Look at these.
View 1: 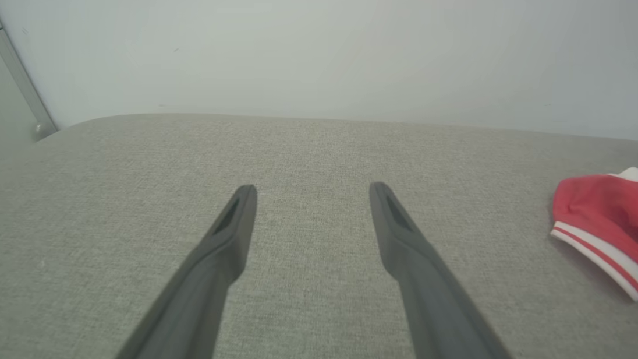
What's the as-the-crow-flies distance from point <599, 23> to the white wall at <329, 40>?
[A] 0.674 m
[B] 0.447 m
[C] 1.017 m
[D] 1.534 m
B
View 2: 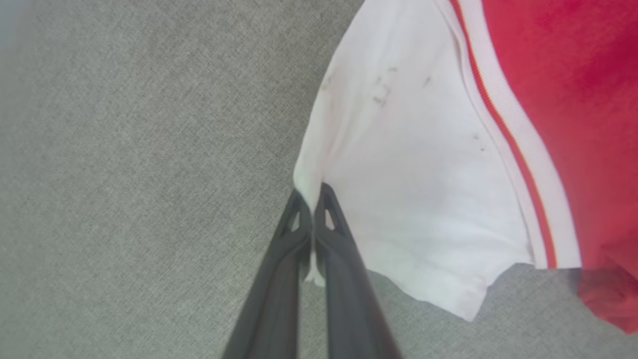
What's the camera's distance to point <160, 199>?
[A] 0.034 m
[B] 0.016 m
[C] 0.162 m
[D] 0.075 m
C
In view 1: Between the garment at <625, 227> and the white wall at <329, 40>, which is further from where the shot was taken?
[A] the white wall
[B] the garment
A
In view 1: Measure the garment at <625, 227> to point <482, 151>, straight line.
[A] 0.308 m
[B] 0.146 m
B
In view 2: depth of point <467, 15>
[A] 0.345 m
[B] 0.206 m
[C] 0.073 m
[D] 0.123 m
D
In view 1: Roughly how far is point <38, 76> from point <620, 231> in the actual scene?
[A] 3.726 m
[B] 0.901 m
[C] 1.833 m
B
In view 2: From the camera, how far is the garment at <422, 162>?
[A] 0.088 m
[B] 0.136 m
B
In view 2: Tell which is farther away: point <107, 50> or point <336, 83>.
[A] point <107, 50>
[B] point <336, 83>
A
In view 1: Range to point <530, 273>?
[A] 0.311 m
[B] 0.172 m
B
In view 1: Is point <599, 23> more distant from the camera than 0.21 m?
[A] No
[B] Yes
B
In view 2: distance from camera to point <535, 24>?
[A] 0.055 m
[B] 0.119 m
B
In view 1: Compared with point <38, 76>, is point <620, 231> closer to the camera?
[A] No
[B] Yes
B
